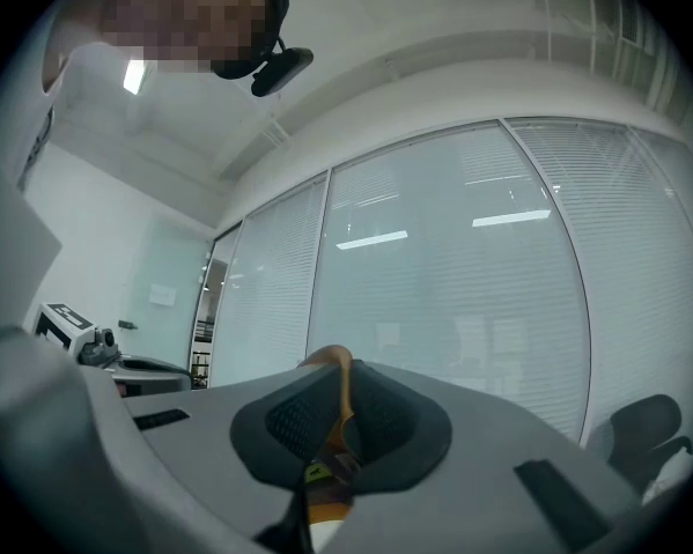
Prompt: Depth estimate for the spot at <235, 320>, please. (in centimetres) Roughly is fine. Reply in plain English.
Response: 112 cm from the camera.

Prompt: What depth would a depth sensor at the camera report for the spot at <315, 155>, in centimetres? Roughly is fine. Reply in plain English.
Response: Roughly 127 cm.

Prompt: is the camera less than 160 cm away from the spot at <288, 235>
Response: yes

